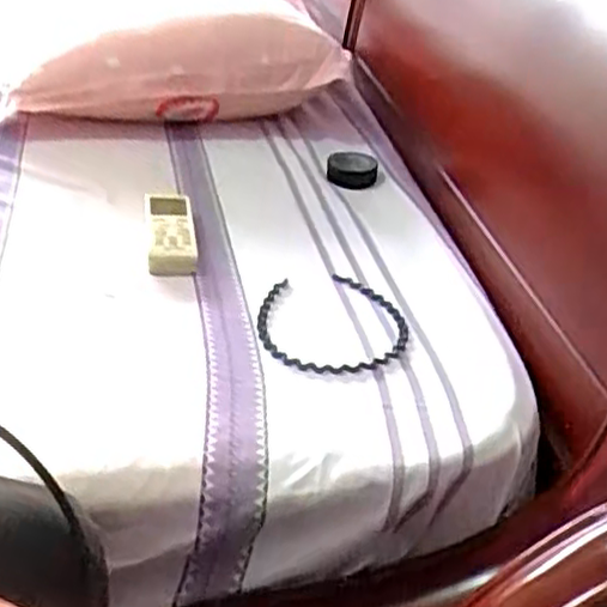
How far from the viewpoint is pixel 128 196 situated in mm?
808

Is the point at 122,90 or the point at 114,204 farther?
the point at 122,90

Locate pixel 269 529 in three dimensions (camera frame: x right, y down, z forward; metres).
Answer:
(-0.021, 0.144, 0.518)

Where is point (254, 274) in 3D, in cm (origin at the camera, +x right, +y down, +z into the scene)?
(-4.8, -2.8, 81.3)

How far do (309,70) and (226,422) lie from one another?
63.1 cm

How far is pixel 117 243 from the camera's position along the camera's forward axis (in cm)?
75.3

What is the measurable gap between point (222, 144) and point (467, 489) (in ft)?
1.92

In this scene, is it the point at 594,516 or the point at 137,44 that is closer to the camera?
the point at 594,516

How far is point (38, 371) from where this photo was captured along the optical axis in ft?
2.43

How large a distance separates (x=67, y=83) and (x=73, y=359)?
1.782 feet

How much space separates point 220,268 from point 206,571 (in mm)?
303

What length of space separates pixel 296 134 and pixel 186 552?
642mm

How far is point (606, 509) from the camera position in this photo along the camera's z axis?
0.44 metres

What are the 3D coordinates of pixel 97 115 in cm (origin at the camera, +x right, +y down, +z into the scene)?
(-26.7, -24.3, 108.2)

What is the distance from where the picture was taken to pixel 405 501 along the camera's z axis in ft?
1.72

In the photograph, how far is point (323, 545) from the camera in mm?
526

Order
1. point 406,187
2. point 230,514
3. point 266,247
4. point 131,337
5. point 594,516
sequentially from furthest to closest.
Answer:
point 406,187 → point 266,247 → point 131,337 → point 230,514 → point 594,516

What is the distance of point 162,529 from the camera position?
1.679ft

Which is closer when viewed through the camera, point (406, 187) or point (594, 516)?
point (594, 516)

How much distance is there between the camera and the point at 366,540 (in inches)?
21.82

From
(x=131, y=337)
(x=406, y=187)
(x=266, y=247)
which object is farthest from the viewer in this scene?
(x=406, y=187)

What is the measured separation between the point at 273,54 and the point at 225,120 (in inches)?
4.16

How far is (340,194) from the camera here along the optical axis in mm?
964
